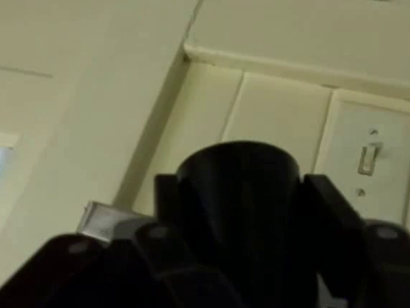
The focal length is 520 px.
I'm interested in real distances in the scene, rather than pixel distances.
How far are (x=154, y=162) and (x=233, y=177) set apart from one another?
304 millimetres

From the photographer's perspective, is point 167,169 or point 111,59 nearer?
point 167,169

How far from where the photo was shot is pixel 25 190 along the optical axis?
429 mm

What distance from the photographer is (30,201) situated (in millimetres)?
422

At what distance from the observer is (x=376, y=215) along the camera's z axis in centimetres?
42.4

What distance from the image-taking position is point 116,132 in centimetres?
45.4

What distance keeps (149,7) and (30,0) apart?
1.034 ft

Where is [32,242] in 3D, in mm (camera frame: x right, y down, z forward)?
(-137, 70, 401)

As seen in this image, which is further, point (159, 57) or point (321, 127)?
point (159, 57)

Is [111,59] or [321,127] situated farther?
[111,59]

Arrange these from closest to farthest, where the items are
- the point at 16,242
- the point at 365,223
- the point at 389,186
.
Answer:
1. the point at 365,223
2. the point at 16,242
3. the point at 389,186

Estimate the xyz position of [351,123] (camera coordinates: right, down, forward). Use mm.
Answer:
(124, -26, 469)

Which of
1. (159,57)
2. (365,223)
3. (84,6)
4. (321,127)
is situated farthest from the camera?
(84,6)

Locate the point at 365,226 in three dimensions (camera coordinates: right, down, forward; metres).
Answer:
(0.039, 0.018, 0.136)

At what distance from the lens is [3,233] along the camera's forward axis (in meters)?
0.41

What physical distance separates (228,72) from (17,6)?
424mm

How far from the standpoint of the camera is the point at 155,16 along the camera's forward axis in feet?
1.76

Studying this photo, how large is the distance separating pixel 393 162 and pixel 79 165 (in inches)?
10.15

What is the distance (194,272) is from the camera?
0.10 m

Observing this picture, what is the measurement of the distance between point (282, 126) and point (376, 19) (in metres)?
0.14

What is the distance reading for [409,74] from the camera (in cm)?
47.7

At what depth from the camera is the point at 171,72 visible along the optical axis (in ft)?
1.61
